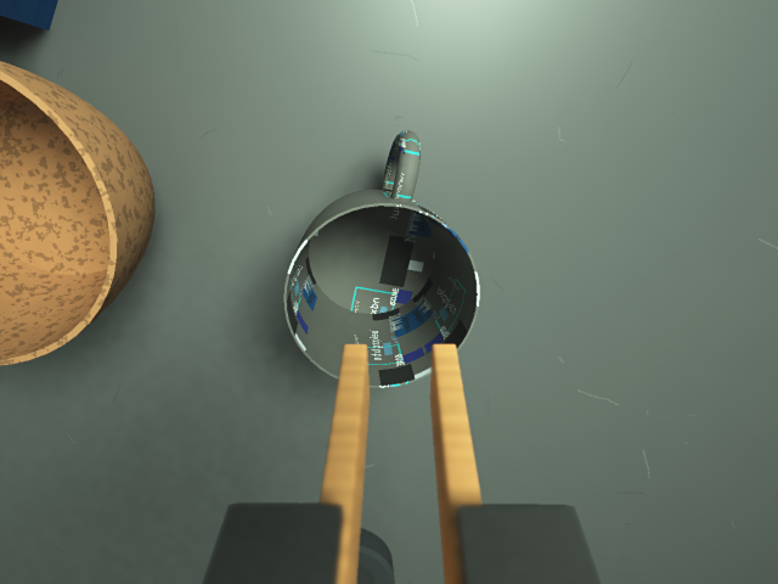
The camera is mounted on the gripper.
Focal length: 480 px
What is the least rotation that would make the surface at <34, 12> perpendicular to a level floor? roughly 0°
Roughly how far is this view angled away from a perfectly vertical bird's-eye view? roughly 20°
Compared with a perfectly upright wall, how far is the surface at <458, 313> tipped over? roughly 1°
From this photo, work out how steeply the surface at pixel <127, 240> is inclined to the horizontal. roughly 88°
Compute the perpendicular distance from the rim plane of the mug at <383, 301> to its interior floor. roughly 82 millimeters
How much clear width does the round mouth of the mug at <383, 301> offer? roughly 88 millimeters
